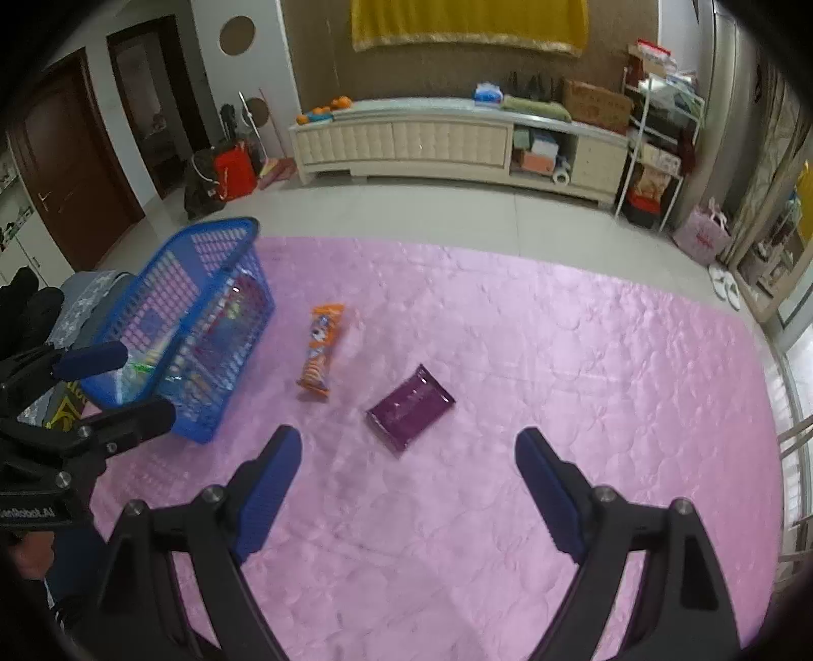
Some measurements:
| the purple packet seen at (410, 406) overall length | 7.9 cm |
| the orange snack packet seen at (321, 351) camera distance | 31.7 cm |
| the pink quilted cloth distance to camera | 30.3 cm |
| the purple packet seen at (410, 406)-the long cream cabinet closer to camera | the purple packet |
